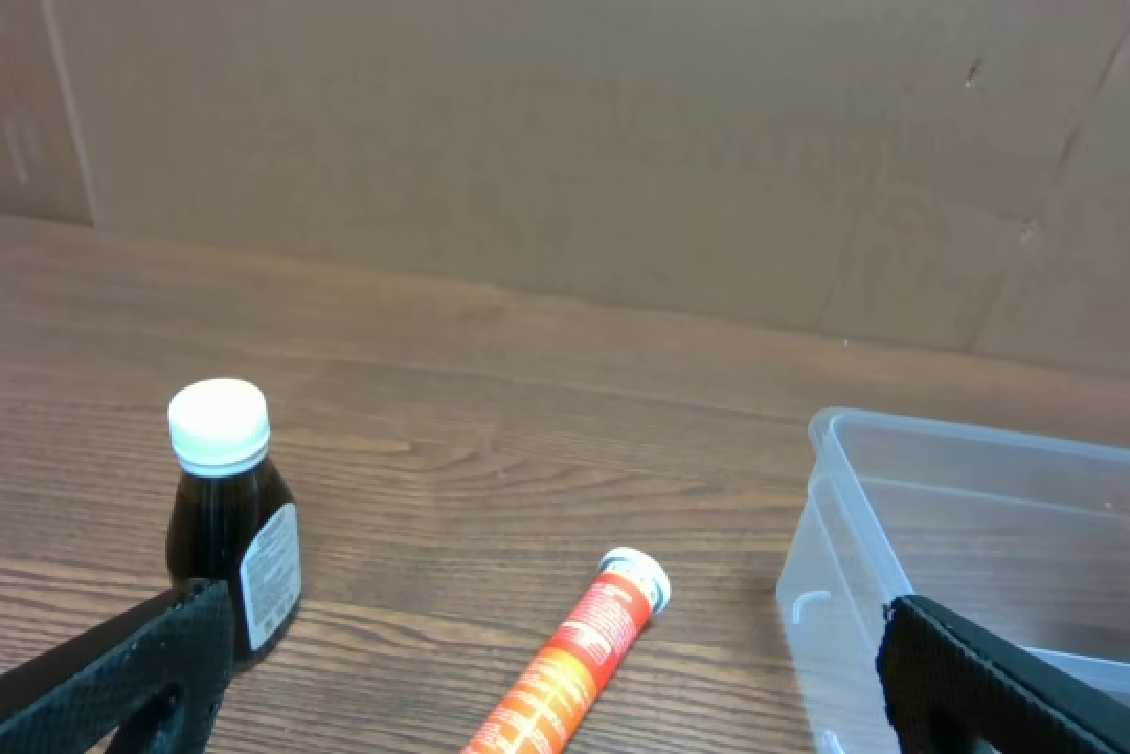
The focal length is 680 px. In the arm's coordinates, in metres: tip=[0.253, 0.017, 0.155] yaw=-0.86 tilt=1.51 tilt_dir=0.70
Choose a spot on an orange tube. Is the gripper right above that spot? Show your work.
Orange tube: at (536, 719)
Where the gripper would land: below the picture
Error right in the picture: about 0.015 m
Error up in the picture: about 0.074 m
Picture right, in the arm's axes = (cos(yaw), sin(yaw)) = (cos(-0.86), sin(-0.86)) = (0.652, -0.758)
Picture up, in the arm's axes = (-sin(yaw), cos(yaw)) = (0.758, 0.652)
Move = error right * picture right + error up * picture up = 0.015 * (0.652, -0.758) + 0.074 * (0.758, 0.652) = (0.066, 0.037) m
New position = tip + move = (0.253, 0.017) + (0.066, 0.037) = (0.319, 0.054) m
Length of the move = sqrt(0.066^2 + 0.037^2) = 0.076 m
Lined up (within 0.02 m)? 0.076 >= 0.02, so no
